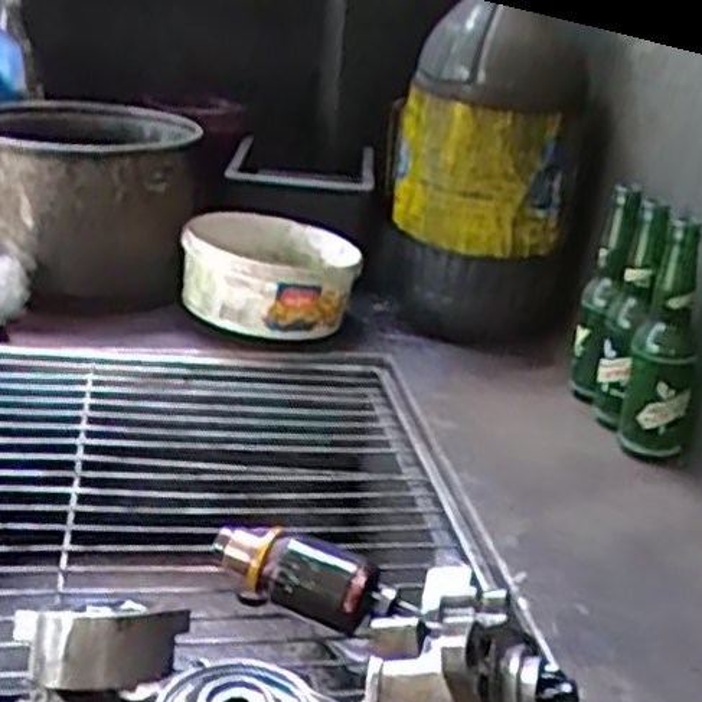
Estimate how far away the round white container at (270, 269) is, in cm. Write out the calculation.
Edge pixels: (181, 274), (361, 273)
True size ≈ 20.5 cm
Size in the image = √((361 - 181)² + (274 - 273)²) = 180 px
Focal length ≈ 960 px
Depth = focal length · true size / size in the image = 960 · 20.5 / 180 = 109.3 cm
